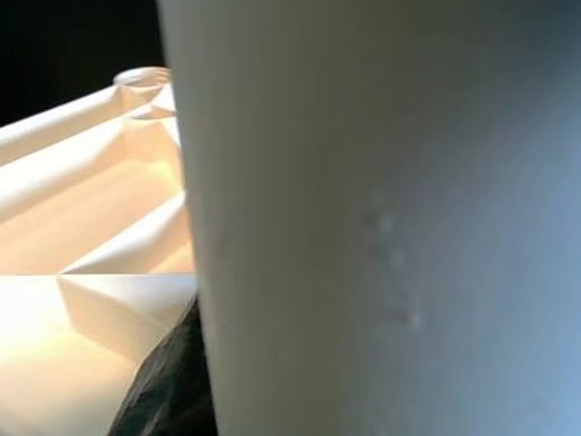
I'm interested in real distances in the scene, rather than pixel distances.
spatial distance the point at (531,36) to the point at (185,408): 5.5 cm
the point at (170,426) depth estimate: 6.4 cm
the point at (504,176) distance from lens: 4.8 cm
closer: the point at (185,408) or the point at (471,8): the point at (471,8)
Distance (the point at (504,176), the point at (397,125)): 1.1 cm
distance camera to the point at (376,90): 4.8 cm
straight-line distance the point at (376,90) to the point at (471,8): 1.1 cm
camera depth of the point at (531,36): 4.4 cm
